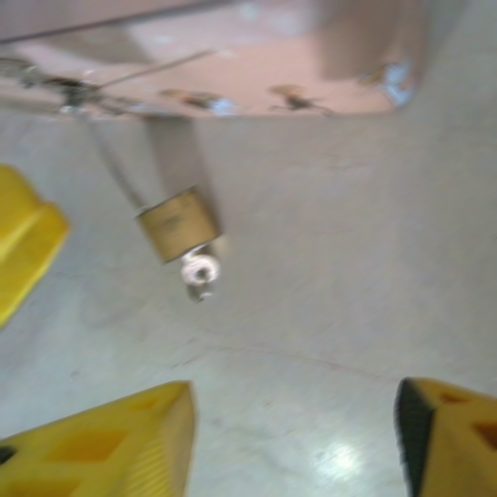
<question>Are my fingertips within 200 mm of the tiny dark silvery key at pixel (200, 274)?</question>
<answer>yes</answer>
